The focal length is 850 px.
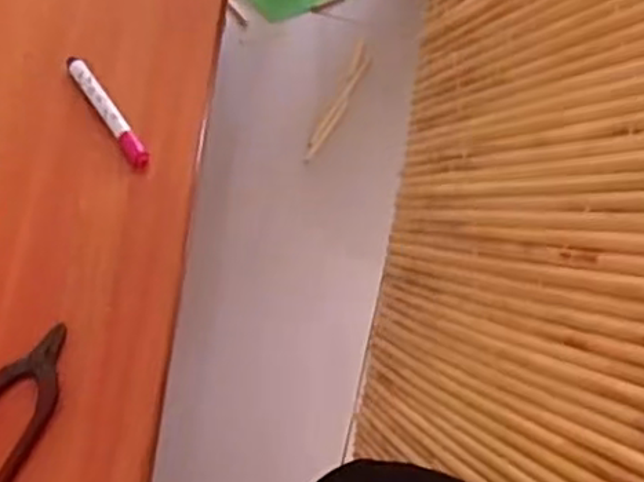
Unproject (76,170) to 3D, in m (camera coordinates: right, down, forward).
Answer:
(-0.179, -0.050, 0.623)

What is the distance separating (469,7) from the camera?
59.0 centimetres

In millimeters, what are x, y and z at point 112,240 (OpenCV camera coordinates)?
(-147, 1, 597)

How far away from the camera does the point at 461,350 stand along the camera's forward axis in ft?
1.657

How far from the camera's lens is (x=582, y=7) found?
428 mm

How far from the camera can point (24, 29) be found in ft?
2.272

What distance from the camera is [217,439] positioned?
1.056 meters

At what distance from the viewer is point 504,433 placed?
433 mm

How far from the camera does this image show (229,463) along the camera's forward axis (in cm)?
105.8

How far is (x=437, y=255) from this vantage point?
0.573 m

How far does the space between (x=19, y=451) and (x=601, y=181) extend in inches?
14.54

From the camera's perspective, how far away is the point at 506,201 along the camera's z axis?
1.569 ft

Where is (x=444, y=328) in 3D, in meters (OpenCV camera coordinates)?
(0.078, 0.057, 0.538)
